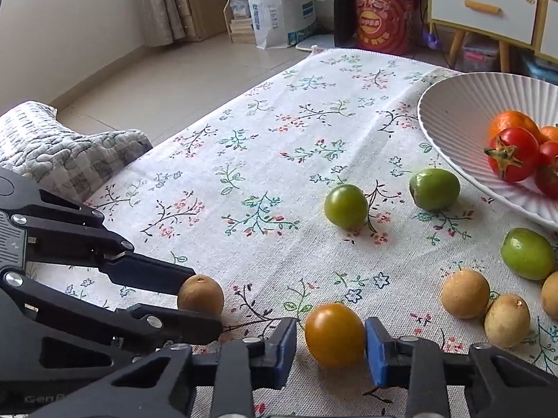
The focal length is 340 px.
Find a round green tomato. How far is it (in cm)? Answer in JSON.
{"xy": [345, 205], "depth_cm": 19.7}
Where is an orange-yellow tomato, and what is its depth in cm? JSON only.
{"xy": [334, 334], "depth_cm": 14.4}
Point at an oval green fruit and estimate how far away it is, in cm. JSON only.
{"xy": [527, 252], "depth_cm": 16.0}
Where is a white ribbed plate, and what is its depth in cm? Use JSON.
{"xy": [467, 100], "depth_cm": 24.7}
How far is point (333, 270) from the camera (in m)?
0.193
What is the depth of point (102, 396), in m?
0.054
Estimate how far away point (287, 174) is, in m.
0.250
